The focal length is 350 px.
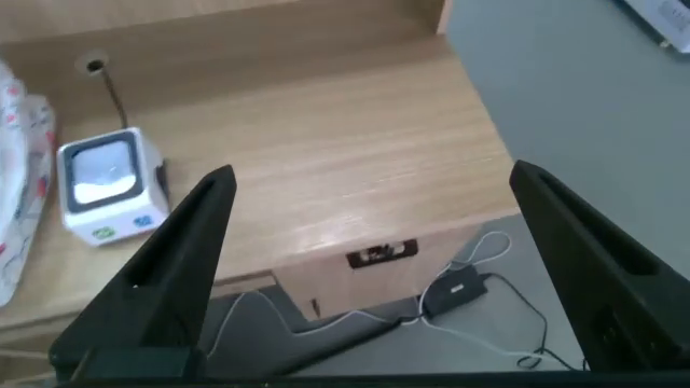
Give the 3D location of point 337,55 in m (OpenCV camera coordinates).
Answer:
(-0.010, -0.208, 0.529)

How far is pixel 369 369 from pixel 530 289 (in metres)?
0.553

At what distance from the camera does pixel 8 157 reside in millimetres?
399

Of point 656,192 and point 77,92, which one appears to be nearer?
point 77,92

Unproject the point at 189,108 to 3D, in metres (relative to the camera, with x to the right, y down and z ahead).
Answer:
(-0.214, -0.116, 0.479)

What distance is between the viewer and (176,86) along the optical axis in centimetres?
49.6

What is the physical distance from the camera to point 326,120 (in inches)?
18.60

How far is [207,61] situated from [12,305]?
378mm

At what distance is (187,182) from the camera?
1.413 ft

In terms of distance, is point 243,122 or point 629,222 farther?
point 629,222

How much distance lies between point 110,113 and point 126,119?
0.085ft

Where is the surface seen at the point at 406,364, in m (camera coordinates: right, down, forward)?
(0.175, 0.486, 0.977)

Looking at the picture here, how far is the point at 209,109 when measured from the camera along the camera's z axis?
47.8cm

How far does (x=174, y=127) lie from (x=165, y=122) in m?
0.017

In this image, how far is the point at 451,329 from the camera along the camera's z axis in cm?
102.0

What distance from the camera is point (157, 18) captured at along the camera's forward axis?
0.550 metres

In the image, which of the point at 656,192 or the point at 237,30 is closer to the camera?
the point at 237,30

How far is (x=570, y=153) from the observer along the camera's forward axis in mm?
1271

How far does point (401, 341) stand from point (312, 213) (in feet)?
2.436

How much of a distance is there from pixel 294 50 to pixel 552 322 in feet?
3.458

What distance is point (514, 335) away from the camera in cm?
101.6
